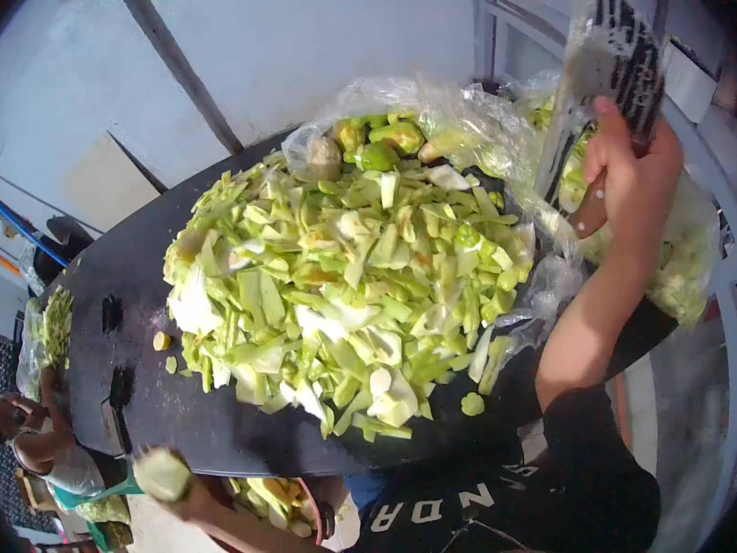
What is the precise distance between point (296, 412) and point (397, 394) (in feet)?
0.529

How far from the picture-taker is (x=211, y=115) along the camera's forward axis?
989mm

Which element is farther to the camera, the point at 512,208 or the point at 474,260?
the point at 512,208

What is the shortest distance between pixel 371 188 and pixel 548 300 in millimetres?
330

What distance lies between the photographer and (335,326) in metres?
0.385

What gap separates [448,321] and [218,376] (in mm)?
386

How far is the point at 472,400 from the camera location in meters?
0.344

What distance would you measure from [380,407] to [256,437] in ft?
0.720

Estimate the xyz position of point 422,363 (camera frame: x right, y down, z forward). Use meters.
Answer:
(0.077, 0.122, 0.380)

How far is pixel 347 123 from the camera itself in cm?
50.1

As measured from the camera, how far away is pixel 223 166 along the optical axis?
63.3 cm

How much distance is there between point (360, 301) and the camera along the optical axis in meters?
0.371

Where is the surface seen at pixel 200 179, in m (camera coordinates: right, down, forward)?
(-0.445, -0.258, 0.623)

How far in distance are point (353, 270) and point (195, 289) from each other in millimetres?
242

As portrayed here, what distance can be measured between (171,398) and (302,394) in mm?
308

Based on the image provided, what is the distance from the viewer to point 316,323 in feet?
1.262

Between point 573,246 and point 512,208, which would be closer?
point 573,246

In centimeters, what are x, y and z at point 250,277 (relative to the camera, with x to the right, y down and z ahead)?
(-16.3, 0.2, 36.8)

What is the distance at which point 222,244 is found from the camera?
381 millimetres

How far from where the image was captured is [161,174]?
1050 mm
